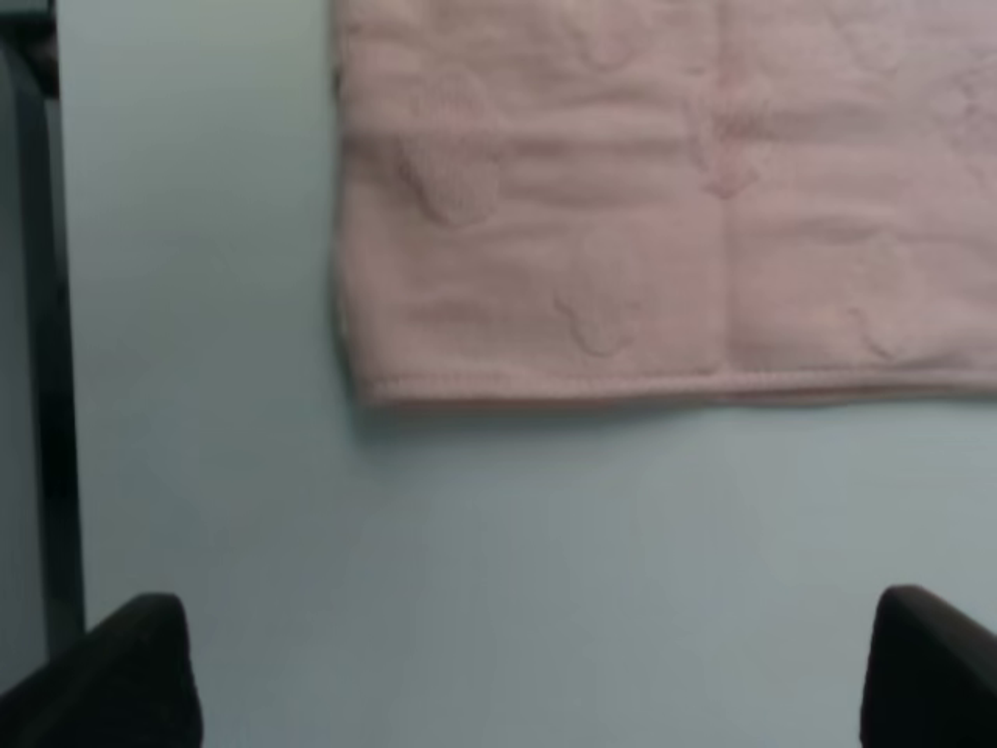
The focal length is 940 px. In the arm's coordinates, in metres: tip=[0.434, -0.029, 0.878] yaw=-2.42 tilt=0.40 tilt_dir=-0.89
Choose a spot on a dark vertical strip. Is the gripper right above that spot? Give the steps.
Dark vertical strip: at (39, 312)
Spot straight below the gripper: (503, 489)
Offset right in the image: about -0.132 m
Offset up in the image: about 0.052 m
Image right, in the arm's axes = (cos(yaw), sin(yaw)) = (cos(-2.42), sin(-2.42)) = (-0.751, -0.661)
Image up, in the arm's axes = (-sin(yaw), cos(yaw)) = (0.661, -0.751)
Move = offset right * image right + offset up * image up = -0.132 * (-0.751, -0.661) + 0.052 * (0.661, -0.751) = (0.134, 0.048) m
New position = tip + move = (0.434, -0.029) + (0.134, 0.048) = (0.568, 0.019) m
Length of the move = sqrt(0.134^2 + 0.048^2) = 0.142 m
Lined up (within 0.02 m)? 0.142 >= 0.02, so no
